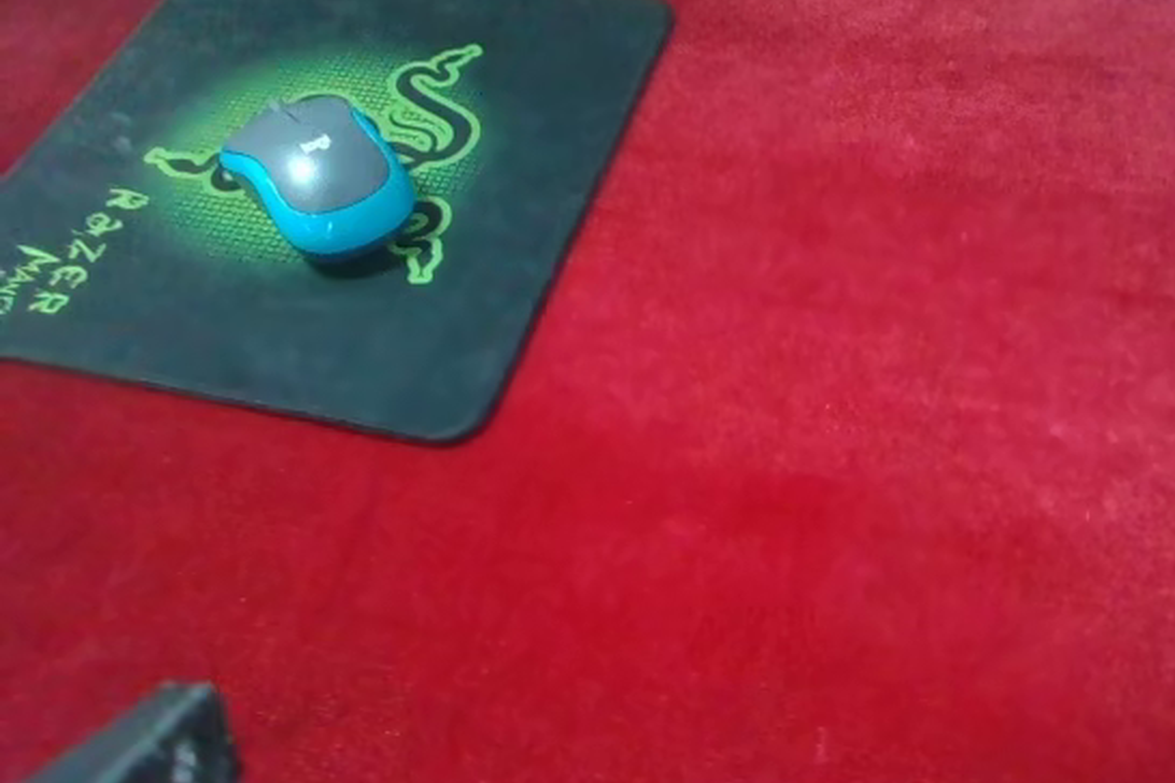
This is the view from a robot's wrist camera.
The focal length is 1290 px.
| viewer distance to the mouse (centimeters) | 50.2 |
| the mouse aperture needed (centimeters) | 7.3 |
